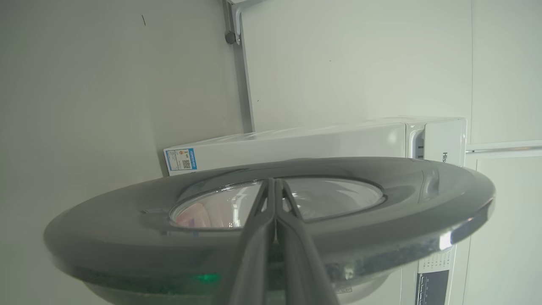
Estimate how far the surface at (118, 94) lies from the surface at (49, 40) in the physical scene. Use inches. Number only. 6.4
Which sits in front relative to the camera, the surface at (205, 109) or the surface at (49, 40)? surface at (49, 40)
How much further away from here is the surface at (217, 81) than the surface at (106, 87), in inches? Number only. 18.6
